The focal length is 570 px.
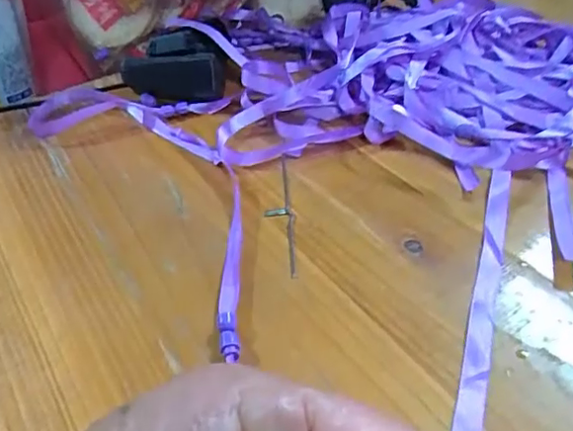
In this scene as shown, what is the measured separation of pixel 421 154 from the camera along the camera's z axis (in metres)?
0.35

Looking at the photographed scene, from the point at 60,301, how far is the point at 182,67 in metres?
0.20

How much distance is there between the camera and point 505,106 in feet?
1.18

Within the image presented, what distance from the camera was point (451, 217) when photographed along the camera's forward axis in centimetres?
30.2

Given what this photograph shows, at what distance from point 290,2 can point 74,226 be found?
358 millimetres

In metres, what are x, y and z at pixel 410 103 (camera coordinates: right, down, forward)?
(0.081, -0.073, 0.369)

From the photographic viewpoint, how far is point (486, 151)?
30.7 centimetres

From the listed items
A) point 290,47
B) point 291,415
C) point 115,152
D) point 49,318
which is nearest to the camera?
point 291,415

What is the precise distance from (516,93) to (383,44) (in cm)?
9.8

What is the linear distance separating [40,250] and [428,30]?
0.30 m

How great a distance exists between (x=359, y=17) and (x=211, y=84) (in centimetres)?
13.6

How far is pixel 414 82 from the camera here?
38.7 cm

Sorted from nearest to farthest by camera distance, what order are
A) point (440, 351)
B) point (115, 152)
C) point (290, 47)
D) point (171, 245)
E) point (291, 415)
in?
point (291, 415) → point (440, 351) → point (171, 245) → point (115, 152) → point (290, 47)

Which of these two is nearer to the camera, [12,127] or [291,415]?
[291,415]

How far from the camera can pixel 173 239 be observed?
0.30 meters

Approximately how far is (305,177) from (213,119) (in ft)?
0.34

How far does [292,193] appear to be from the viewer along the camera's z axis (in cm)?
32.6

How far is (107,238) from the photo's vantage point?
304mm

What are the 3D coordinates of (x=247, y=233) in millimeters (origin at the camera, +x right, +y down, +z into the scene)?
(-21, 10, 301)

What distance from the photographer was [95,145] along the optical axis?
0.38 m

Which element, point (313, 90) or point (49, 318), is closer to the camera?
point (49, 318)

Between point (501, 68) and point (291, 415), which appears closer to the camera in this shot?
point (291, 415)

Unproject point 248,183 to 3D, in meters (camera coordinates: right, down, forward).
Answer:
(-0.023, -0.019, 0.338)
